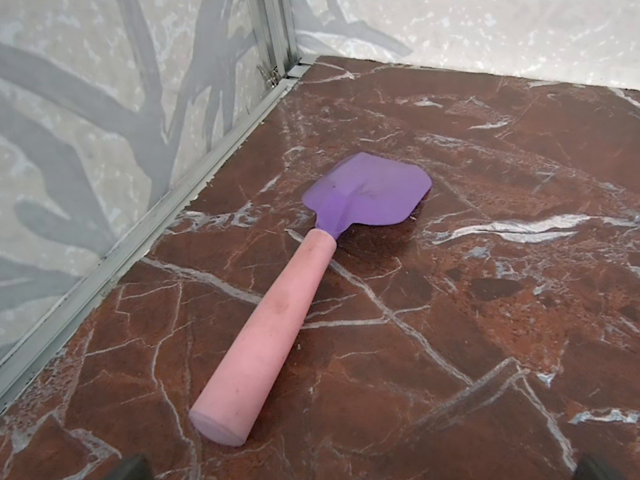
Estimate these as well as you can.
What's the grasp width for the pink handle in millimeters?
23

For this image, determine the depth of the pink handle. I need it in millimeters.
170

